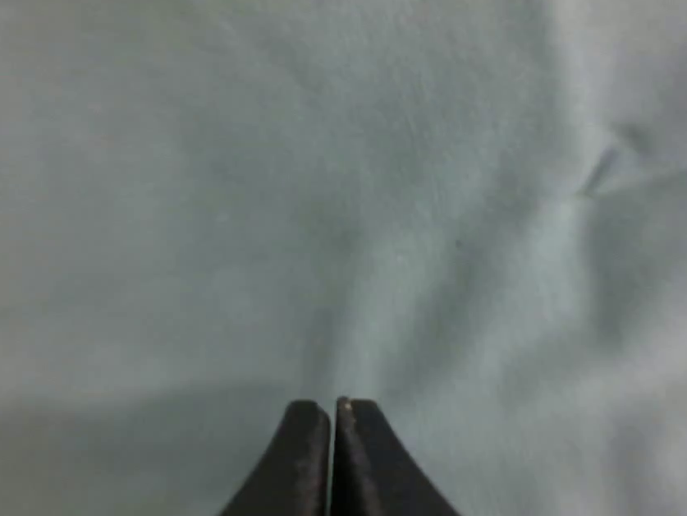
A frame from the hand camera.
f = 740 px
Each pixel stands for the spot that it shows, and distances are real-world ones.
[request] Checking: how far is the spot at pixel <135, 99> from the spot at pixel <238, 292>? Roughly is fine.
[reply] around 4 centimetres
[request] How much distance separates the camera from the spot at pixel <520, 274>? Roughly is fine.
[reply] around 13 centimetres
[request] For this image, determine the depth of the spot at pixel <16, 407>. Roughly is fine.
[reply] around 14 centimetres
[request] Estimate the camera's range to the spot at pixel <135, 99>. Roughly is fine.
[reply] around 12 centimetres
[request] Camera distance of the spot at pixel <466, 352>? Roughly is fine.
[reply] around 13 centimetres
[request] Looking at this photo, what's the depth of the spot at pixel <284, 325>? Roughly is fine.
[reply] around 13 centimetres
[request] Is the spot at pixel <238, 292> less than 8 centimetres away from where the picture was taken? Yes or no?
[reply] no
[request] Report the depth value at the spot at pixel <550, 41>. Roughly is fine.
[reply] around 12 centimetres
